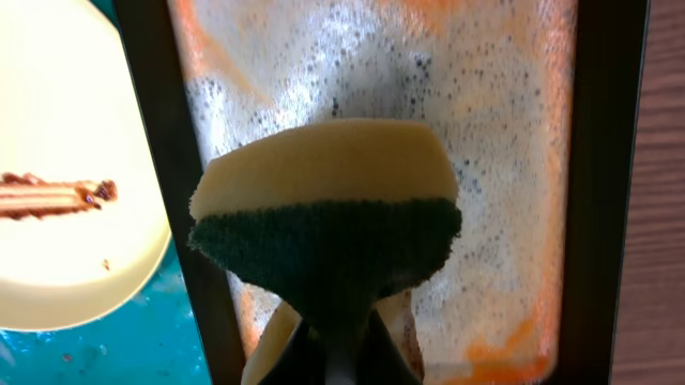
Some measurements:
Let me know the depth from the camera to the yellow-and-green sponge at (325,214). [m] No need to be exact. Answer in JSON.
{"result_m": 0.07}

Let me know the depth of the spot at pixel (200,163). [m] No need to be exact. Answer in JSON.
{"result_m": 0.17}

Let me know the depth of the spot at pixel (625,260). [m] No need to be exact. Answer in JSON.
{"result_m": 0.18}

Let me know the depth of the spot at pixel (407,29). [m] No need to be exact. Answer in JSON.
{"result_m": 0.15}

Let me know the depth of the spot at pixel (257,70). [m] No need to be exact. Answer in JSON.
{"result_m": 0.16}

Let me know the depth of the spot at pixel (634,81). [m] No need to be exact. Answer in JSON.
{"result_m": 0.12}

